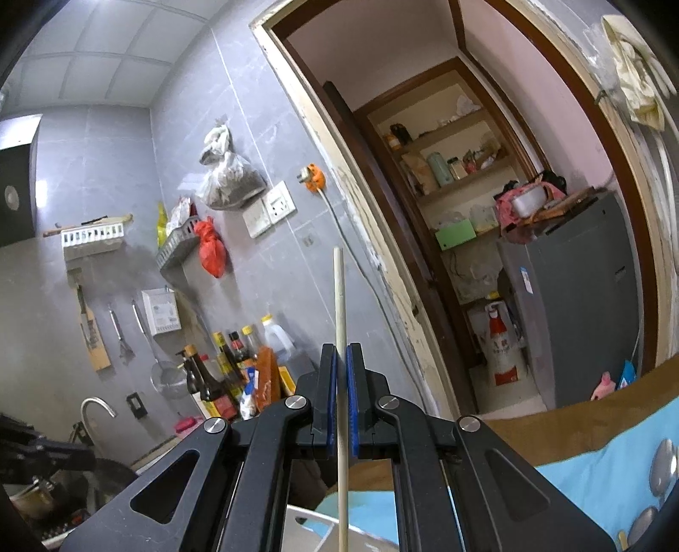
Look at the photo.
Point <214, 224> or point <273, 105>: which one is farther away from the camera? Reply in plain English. Depth comparison of point <214, 224> and point <273, 105>: the farther is point <214, 224>.
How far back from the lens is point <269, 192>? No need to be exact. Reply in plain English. The depth of point <269, 192> is 639mm.
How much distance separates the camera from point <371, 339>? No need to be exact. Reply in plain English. From the lens, point <371, 339> is about 606mm away.
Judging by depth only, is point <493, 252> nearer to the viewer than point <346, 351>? No
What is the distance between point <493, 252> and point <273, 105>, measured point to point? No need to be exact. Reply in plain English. A string stretched from point <493, 252> to point <273, 105> would measure 1543mm.
